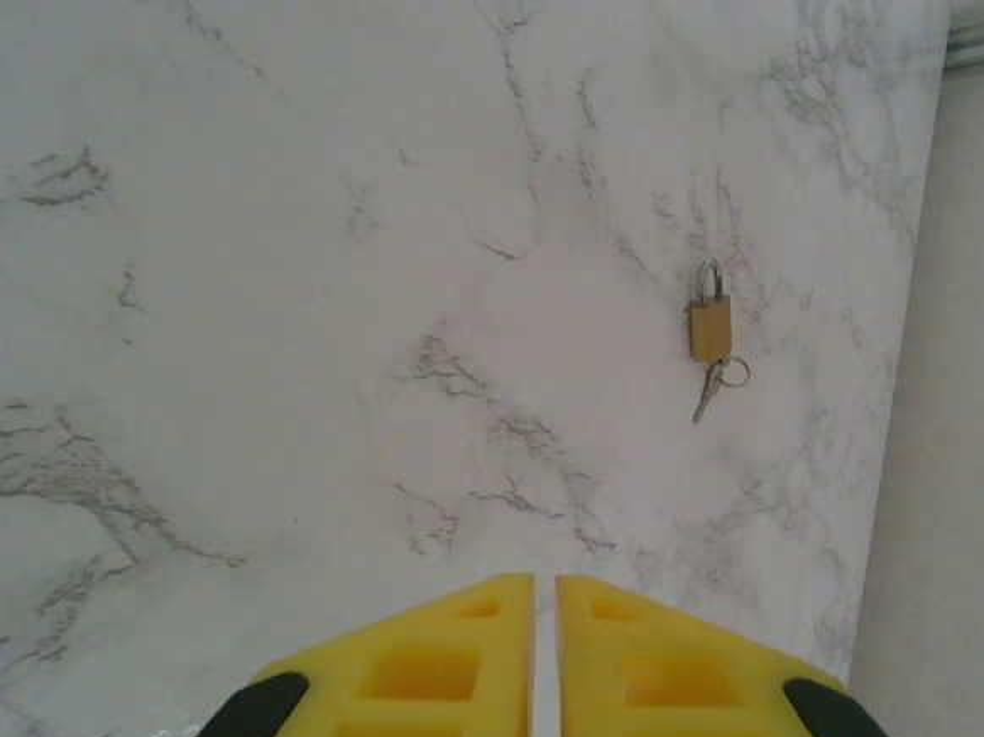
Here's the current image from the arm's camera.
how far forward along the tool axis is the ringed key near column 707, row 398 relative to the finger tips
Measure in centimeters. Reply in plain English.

Estimated 19.8 centimetres.

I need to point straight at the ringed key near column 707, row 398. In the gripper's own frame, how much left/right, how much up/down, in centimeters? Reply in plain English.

The alignment correction needed for the ringed key near column 707, row 398 in the tool frame is 7.3 centimetres to the right and 7.5 centimetres down.

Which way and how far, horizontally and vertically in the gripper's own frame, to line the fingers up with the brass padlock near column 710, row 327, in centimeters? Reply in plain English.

It's 6.9 centimetres to the right and 3.8 centimetres down in the gripper's frame.

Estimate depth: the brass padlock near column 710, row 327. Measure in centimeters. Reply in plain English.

Roughly 28.2 centimetres from the viewpoint.

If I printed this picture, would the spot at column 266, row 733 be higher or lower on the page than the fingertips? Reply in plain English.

In the picture, the spot at column 266, row 733 appears lower than the fingertips.

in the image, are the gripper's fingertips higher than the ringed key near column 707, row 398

No.

